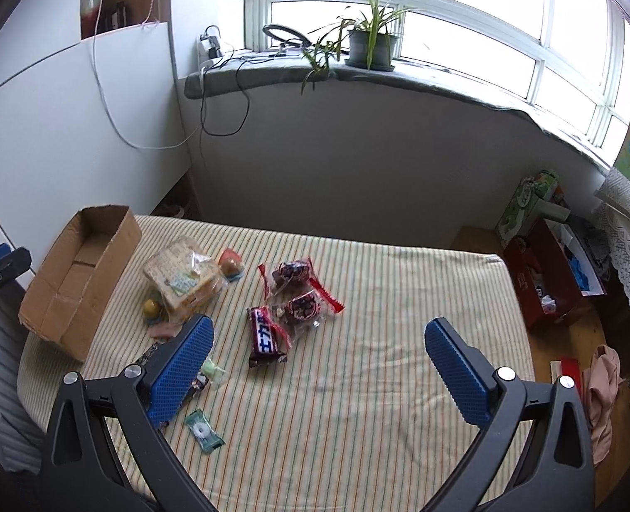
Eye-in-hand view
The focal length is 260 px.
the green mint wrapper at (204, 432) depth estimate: 0.195 metres.
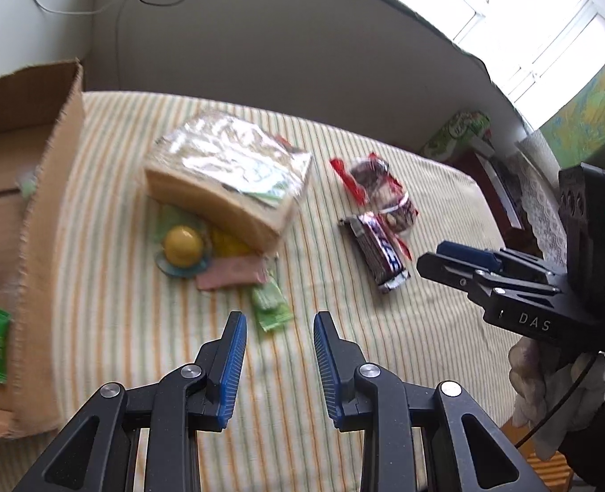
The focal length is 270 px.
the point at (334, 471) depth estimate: 0.143 metres.
